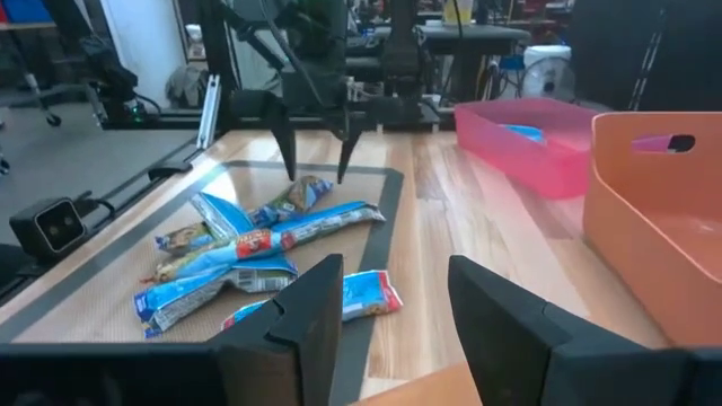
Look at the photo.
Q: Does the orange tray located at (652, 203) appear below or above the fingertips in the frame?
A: Above
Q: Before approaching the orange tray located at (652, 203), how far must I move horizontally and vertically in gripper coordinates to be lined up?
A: 306 mm to the right, then 83 mm down
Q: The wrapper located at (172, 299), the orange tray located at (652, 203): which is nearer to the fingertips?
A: The wrapper
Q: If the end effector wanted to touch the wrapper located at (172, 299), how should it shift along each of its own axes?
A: 159 mm to the left, then 113 mm down, then 142 mm forward
